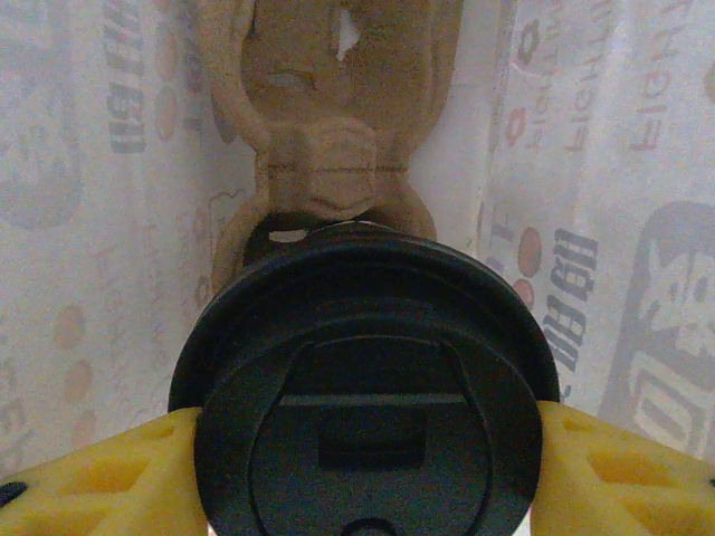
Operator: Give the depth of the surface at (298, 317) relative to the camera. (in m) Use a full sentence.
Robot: The surface at (298, 317) is at a depth of 0.071 metres.
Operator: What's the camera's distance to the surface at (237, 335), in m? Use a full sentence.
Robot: The range from the camera to the surface at (237, 335) is 0.079 metres.
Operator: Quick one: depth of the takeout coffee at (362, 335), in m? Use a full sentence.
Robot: The takeout coffee at (362, 335) has a depth from the camera of 0.068 metres.
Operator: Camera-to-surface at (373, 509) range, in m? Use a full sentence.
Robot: The distance from the camera to the surface at (373, 509) is 0.076 metres.
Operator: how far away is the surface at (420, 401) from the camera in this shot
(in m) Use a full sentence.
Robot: The surface at (420, 401) is at a depth of 0.071 metres.
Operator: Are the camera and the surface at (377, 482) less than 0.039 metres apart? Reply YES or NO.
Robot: NO.
